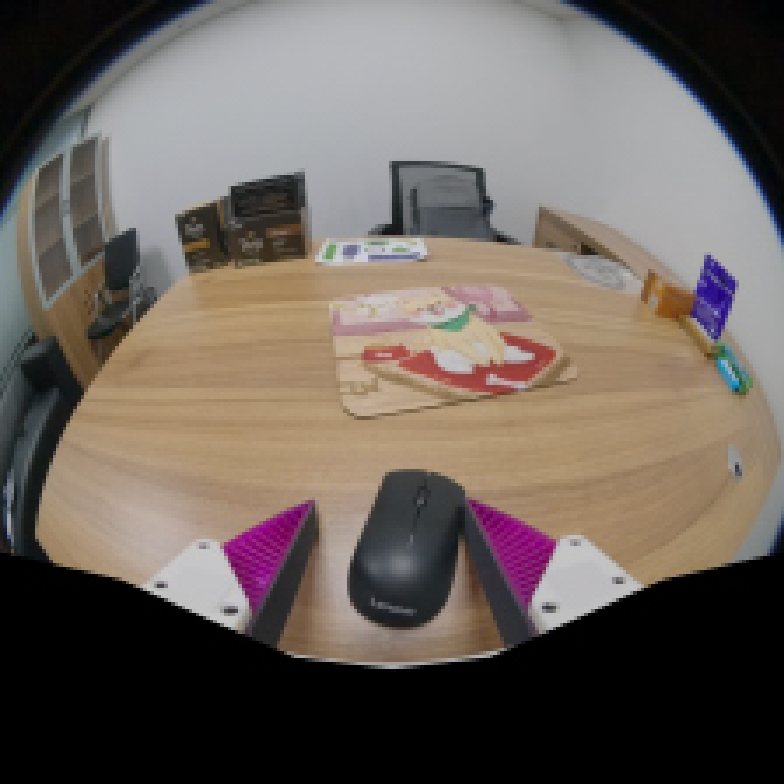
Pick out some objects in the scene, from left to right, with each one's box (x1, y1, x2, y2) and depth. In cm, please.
1. black box: [175, 203, 228, 273]; 46.0 cm
2. black box: [220, 196, 312, 266]; 47.8 cm
3. black box: [231, 172, 304, 217]; 42.8 cm
4. white green paper card: [315, 238, 427, 266]; 53.5 cm
5. cartoon mouse pad: [329, 284, 578, 416]; 31.6 cm
6. black computer mouse: [346, 469, 466, 626]; 14.7 cm
7. black mesh office chair: [368, 161, 522, 245]; 104.3 cm
8. wooden cabinet: [532, 206, 682, 287]; 107.0 cm

